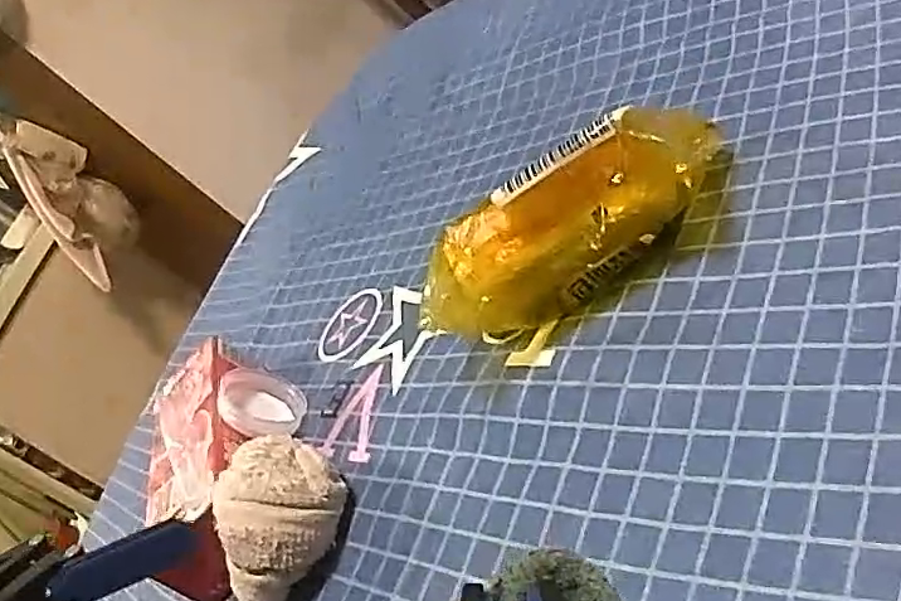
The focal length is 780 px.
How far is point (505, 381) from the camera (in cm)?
26.1
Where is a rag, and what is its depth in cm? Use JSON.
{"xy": [277, 514], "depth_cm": 25.8}
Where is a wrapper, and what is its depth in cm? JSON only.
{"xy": [573, 231], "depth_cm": 22.6}
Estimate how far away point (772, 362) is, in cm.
19.3
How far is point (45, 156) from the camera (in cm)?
128.2
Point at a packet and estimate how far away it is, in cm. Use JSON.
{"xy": [189, 439], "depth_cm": 32.9}
